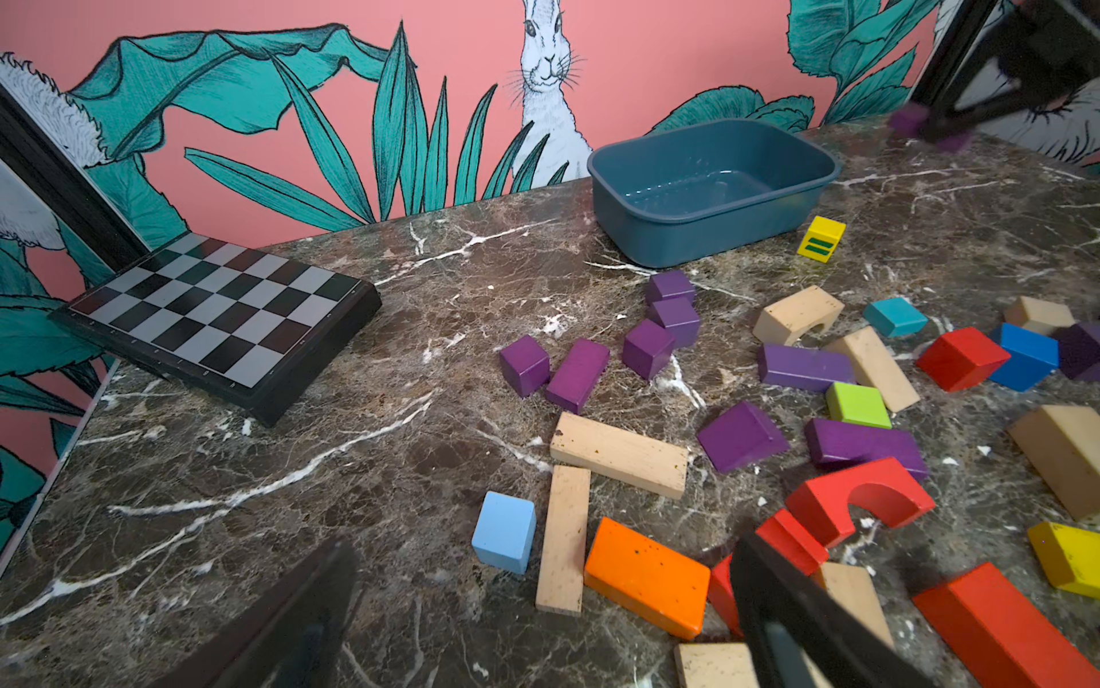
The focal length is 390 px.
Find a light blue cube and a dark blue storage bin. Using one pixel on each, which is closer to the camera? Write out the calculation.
Light blue cube: pixel (506, 522), depth ≈ 21.7 cm
Dark blue storage bin: pixel (700, 190), depth ≈ 49.5 cm
Depths: 21.7 < 49.5
Closer: light blue cube
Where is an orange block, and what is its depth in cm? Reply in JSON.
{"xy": [636, 571], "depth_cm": 19.9}
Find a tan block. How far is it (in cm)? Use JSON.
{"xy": [808, 309], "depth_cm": 31.4}
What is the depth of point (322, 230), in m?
0.52
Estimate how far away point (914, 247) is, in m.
0.40
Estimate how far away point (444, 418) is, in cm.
30.0
